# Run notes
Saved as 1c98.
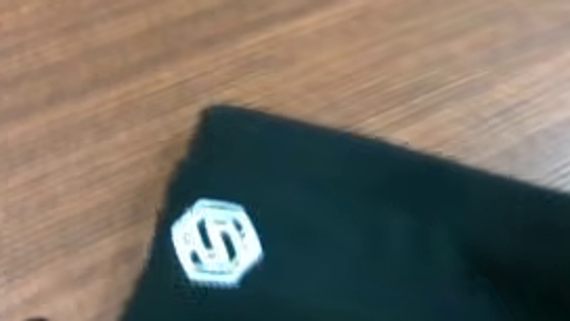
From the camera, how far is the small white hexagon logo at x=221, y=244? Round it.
16 centimeters.
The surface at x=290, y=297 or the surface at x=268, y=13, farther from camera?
The surface at x=268, y=13.
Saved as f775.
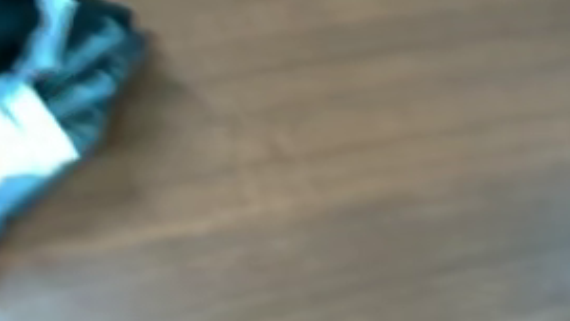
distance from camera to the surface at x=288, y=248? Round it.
56 centimeters.
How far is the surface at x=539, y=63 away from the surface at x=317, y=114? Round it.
24 centimeters.
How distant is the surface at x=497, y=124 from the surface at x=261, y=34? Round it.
25 centimeters.
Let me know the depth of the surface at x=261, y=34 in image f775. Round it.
67 centimeters.
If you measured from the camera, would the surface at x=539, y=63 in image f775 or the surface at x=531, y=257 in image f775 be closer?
The surface at x=531, y=257 in image f775.
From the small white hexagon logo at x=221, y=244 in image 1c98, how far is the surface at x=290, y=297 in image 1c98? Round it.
2 centimeters.
